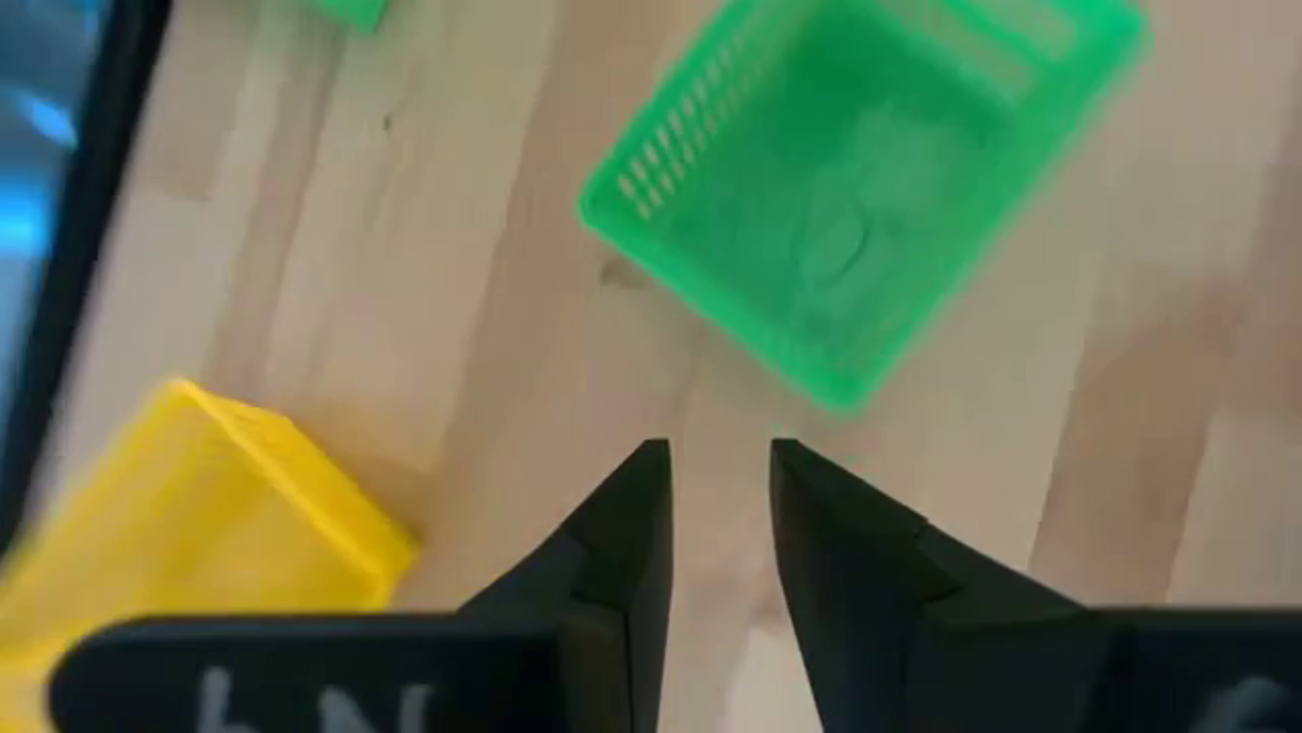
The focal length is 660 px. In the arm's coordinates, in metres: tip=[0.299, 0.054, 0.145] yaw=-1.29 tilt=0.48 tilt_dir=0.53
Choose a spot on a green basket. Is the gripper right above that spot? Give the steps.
Green basket: at (829, 155)
Where the gripper would land: (724, 453)
Error right in the image ≈ 0.043 m
Error up in the image ≈ 0.120 m
Image right, in the arm's axes = (cos(yaw), sin(yaw)) = (cos(-1.29), sin(-1.29)) = (0.277, -0.961)
Image up, in the arm's axes = (-sin(yaw), cos(yaw)) = (0.961, 0.277)
Move = error right × image right + error up × image up = 0.043 × (0.277, -0.961) + 0.120 × (0.961, 0.277) = (0.127, -0.008) m
New position = tip + move = (0.299, 0.054) + (0.127, -0.008) = (0.426, 0.046) m
Length of the move = √(0.127² + (-0.008)²) = 0.127 m
Lined up (within 0.02 m)? 0.127 ≥ 0.02, so no
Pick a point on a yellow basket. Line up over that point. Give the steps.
Yellow basket: at (218, 522)
Where the gripper would land: (724, 453)
Error right in the image ≈ -0.221 m
Error up in the image ≈ -0.032 m
Image right, in the arm's axes = (cos(yaw), sin(yaw)) = (cos(-1.29), sin(-1.29)) = (0.277, -0.961)
Image up, in the arm's axes = (-sin(yaw), cos(yaw)) = (0.961, 0.277)
Move = error right × image right + error up × image up = -0.221 × (0.277, -0.961) + (-0.032) × (0.961, 0.277) = (-0.092, 0.204) m
New position = tip + move = (0.299, 0.054) + (-0.092, 0.204) = (0.207, 0.258) m
Length of the move = √((-0.092)² + 0.204²) = 0.224 m
Already lined up (within 0.02 m)? 0.224 ≥ 0.02, so no
